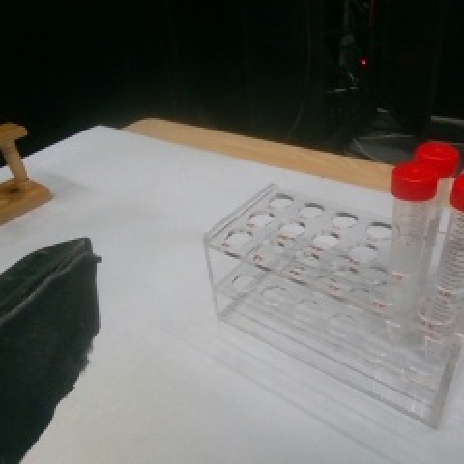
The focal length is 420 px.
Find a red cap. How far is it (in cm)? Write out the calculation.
Position in the image: (412, 174)
Opposite edges: (391, 181), (435, 181)
Size in pixels = 435 - 391 = 44 px
Actual size ~ 1.9 cm
Distance from the camera = focal length * actual size / size in pixels = 420 * 1.9 / 44 = 18.1 cm
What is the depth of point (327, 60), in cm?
167.3
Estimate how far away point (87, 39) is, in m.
1.339
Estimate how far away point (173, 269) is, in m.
0.354
